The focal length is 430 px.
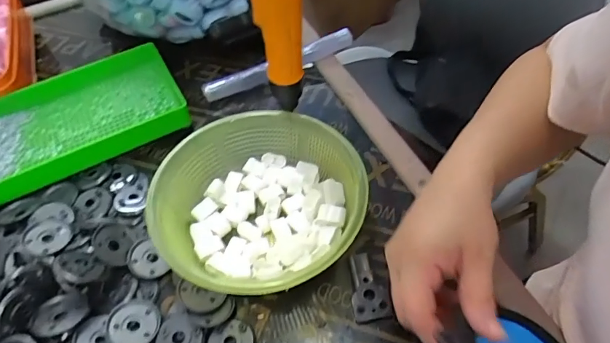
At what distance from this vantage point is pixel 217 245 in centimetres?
40.6

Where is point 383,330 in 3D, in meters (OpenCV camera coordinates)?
(0.066, 0.135, 0.367)

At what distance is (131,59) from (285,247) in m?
0.347

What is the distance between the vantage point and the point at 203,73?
59.7 cm

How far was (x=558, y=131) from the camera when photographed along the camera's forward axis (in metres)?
0.343

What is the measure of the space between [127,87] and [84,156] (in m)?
0.125

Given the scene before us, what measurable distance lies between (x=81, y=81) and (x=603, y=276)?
593 millimetres

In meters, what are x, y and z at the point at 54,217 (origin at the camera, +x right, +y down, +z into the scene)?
(-0.248, 0.045, 0.430)

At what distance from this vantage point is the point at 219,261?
1.283 feet

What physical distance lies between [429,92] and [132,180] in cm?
53.9

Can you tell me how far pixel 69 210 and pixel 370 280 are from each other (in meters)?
0.304

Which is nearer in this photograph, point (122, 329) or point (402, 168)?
point (122, 329)

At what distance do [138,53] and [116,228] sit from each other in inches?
10.22

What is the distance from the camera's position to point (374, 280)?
387mm

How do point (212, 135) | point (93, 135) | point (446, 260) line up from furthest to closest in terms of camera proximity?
1. point (93, 135)
2. point (212, 135)
3. point (446, 260)

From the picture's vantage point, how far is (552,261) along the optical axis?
1.033 metres

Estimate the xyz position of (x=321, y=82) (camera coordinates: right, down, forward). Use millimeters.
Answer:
(21, -115, 557)

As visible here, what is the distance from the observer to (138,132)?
0.495 metres

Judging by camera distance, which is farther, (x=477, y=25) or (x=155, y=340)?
(x=477, y=25)

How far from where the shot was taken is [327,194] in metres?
0.421

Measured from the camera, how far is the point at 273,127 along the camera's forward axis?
1.487 ft

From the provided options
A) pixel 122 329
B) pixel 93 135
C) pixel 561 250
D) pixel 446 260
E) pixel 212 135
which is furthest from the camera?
pixel 561 250

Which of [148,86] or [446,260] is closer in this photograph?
[446,260]
